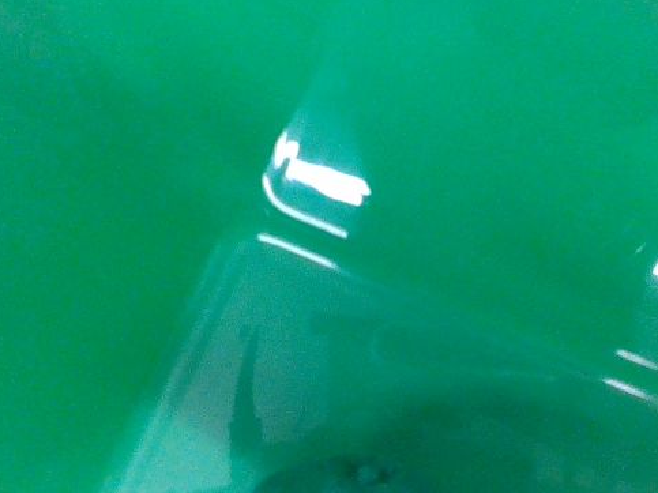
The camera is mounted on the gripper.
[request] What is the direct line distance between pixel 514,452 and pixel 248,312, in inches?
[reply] 2.5
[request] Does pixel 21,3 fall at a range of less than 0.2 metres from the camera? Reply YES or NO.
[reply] YES
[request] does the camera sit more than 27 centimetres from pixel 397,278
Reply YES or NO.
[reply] NO
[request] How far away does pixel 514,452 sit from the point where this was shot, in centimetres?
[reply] 17.2
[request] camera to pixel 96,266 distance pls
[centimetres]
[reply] 14.7
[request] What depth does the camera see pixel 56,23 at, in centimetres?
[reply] 10.8
